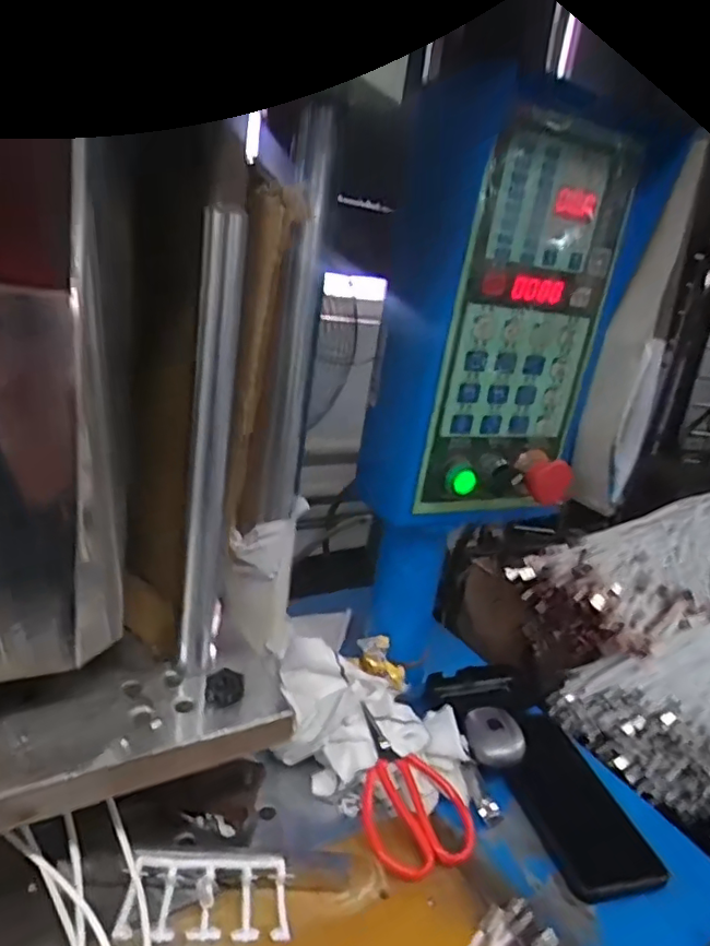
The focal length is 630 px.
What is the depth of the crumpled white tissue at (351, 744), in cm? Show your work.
Opposite edges: (274, 751), (466, 751)
Real size ≈ 15.5 cm
Size in pixels = 466 − 274 = 192 px
Distance = focal length × real size / size in pixels = 630 × 15.5 / 192 = 50.9 cm
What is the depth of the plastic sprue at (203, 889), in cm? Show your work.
Opposite edges: (111, 932), (291, 932)
Real size ≈ 11.0 cm
Size in pixels = 291 − 111 = 180 px
Distance = focal length × real size / size in pixels = 630 × 11.0 / 180 = 38.5 cm
